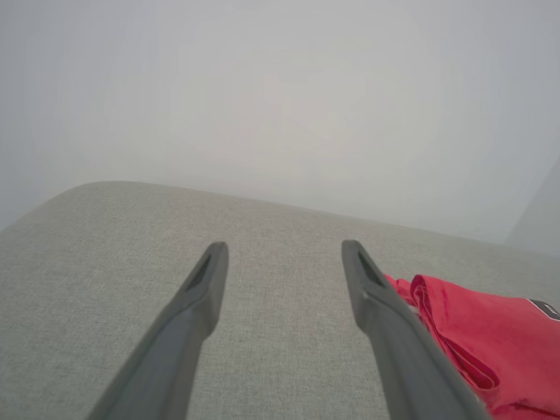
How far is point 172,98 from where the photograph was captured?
0.59 m

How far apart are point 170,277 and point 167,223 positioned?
107 mm

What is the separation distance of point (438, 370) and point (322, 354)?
0.697 ft

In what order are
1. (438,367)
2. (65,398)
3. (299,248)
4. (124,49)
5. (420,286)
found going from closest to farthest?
(438,367) < (65,398) < (420,286) < (299,248) < (124,49)

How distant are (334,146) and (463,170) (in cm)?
31.9

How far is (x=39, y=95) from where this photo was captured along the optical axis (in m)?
0.59

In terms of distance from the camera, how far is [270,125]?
2.022 feet

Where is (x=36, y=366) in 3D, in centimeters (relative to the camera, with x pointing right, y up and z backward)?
(-17.6, -11.3, -20.8)

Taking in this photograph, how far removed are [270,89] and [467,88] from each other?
1.344 feet

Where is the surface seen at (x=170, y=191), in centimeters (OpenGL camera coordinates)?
(-18.2, 3.1, -48.4)

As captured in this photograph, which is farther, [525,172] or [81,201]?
[525,172]

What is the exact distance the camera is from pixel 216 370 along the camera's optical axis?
0.23 metres

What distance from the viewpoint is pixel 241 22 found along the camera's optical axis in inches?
20.53

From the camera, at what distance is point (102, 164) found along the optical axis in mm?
662

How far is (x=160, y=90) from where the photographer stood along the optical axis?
1.918 feet

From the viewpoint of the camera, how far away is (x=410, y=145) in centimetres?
63.7

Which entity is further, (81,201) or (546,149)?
(546,149)

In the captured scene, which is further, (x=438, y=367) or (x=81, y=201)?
(x=81, y=201)

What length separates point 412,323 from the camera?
7.1cm

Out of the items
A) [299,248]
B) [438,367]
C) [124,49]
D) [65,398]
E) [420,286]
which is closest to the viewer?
[438,367]

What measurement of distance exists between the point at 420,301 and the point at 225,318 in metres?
0.18

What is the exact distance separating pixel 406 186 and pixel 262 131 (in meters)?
0.37

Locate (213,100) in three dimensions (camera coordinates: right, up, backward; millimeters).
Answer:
(-137, 227, -593)
